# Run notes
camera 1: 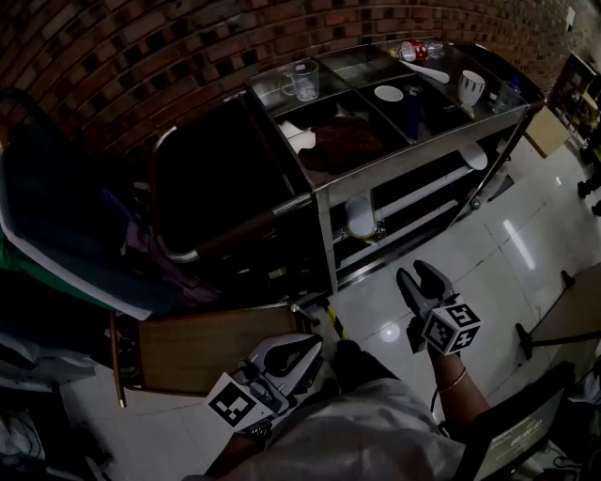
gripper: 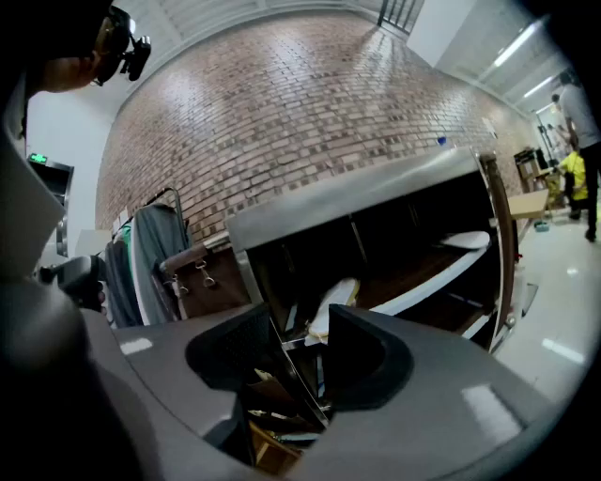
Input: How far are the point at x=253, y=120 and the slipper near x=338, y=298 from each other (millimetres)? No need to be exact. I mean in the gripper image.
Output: 1142
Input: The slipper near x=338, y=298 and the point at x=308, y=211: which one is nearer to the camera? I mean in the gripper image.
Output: point at x=308, y=211
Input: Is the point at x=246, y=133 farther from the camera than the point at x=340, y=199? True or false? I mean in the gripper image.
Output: true
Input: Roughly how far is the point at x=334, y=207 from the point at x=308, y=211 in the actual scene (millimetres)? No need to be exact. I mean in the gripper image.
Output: 51
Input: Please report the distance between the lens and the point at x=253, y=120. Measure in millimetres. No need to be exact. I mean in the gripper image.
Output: 786
